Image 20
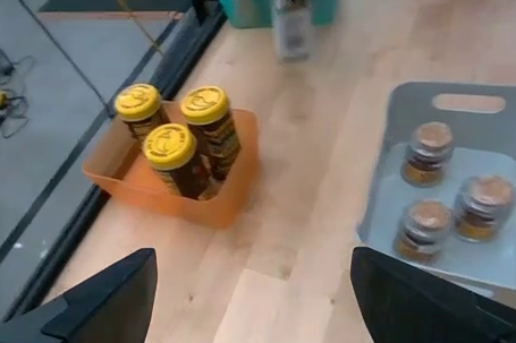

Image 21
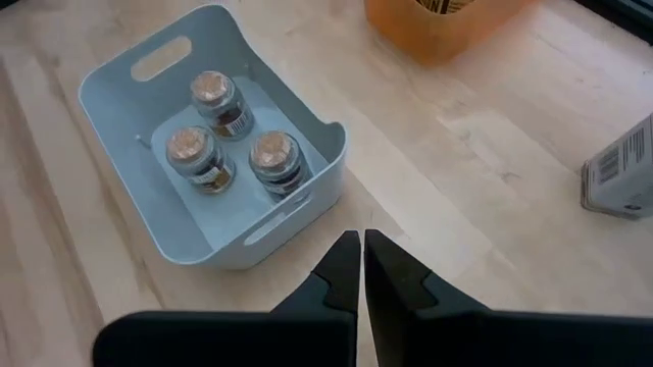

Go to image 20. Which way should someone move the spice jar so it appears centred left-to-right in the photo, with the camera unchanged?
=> left
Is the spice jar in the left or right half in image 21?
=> left
